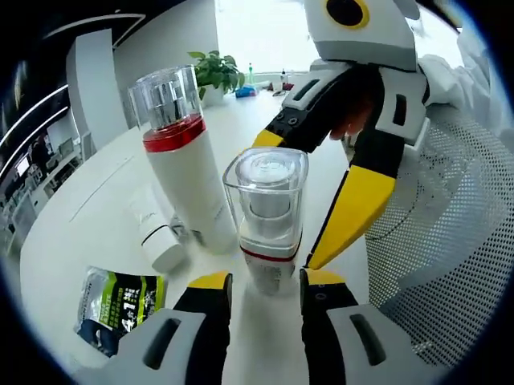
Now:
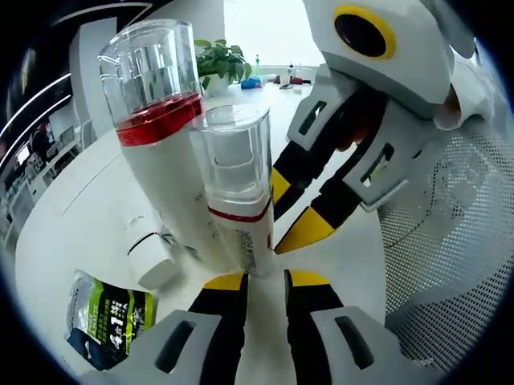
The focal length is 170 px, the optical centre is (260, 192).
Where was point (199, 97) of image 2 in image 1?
[202, 117]
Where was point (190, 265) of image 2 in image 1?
[196, 253]
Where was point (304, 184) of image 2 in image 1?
moved
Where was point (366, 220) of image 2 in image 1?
hidden
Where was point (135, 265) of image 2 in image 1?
[148, 253]
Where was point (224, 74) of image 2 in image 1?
[219, 84]
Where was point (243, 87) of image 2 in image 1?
[238, 96]
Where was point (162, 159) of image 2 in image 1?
[178, 161]
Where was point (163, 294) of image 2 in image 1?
[172, 277]
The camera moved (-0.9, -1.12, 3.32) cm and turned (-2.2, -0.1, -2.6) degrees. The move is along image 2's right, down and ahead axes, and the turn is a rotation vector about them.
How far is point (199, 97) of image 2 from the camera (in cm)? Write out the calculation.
Match in image 1: (202, 117)
Lens distortion: too large to triangulate
Depth by eye ≈ 6.7 cm
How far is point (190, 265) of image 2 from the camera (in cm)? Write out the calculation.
Match in image 1: (196, 253)
Lens distortion: too large to triangulate
Depth by eye ≈ 13.6 cm
